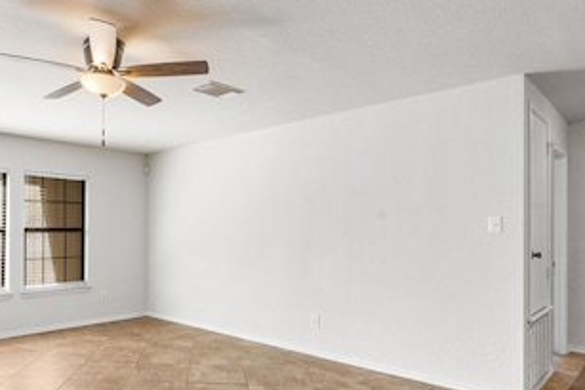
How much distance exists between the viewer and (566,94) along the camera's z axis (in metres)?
4.75

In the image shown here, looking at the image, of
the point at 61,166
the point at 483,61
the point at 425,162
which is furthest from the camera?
the point at 61,166

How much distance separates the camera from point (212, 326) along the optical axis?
227 inches

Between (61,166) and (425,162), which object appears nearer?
(425,162)

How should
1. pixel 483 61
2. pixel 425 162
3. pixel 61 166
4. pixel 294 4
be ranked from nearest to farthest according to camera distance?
1. pixel 294 4
2. pixel 483 61
3. pixel 425 162
4. pixel 61 166

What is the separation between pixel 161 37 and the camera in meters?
2.70

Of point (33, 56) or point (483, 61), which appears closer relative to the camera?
point (33, 56)

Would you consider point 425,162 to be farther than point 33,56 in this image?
Yes

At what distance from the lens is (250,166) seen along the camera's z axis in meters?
5.59

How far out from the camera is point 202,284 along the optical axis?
592cm

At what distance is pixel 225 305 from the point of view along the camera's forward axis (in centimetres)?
567

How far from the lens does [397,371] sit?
4409 mm

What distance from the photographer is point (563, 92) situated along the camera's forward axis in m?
4.68

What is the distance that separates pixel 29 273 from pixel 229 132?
3152 millimetres

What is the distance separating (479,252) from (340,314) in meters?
1.40

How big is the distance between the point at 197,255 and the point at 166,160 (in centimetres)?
151

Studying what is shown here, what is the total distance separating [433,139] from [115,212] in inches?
164

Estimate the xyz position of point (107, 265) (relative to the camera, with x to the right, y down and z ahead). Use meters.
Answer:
(-2.70, 1.03, 5.97)

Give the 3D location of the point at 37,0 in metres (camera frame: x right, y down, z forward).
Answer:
(-1.34, -1.02, 2.15)

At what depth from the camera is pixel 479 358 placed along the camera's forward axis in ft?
13.4

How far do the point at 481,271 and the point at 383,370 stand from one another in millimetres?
1250

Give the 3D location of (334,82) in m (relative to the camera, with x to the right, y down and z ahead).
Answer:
(0.26, -0.90, 3.97)

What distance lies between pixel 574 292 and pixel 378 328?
2502 mm
